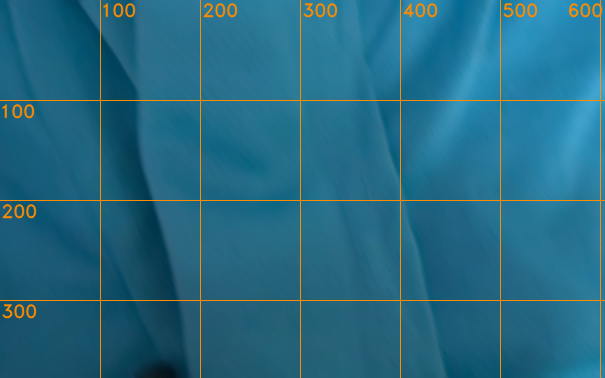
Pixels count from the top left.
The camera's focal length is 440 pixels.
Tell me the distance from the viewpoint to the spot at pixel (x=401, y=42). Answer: About 10.8cm
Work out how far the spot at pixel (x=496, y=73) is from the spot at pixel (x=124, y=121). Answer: About 9.3cm
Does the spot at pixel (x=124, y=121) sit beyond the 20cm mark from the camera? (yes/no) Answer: No
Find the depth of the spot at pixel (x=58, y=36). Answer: About 10.7cm
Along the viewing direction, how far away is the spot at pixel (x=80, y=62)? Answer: About 10.8cm
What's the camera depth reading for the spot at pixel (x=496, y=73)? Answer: About 11.1cm
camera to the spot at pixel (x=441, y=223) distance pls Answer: About 11.5cm
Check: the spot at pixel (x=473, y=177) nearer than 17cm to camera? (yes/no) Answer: Yes
